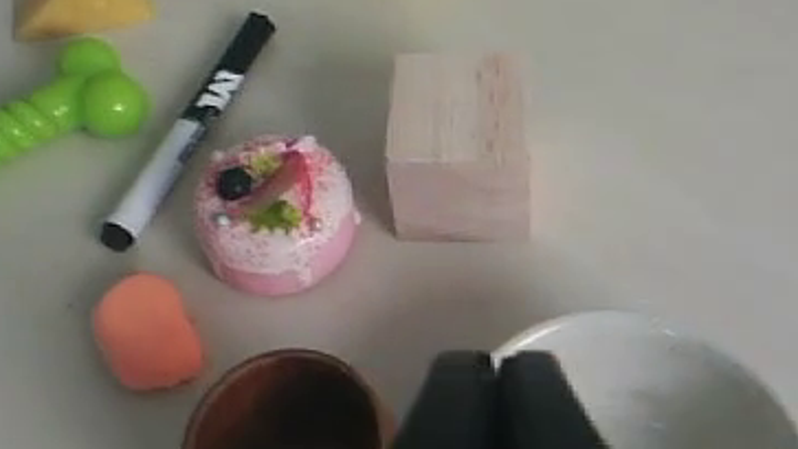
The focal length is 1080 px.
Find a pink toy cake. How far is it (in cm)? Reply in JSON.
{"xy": [278, 216], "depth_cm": 44.0}
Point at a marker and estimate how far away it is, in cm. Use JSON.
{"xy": [209, 102], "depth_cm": 52.5}
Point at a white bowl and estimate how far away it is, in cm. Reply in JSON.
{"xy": [706, 443], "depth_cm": 40.0}
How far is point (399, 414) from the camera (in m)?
0.434
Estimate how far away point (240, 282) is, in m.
0.461
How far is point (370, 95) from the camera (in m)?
0.542
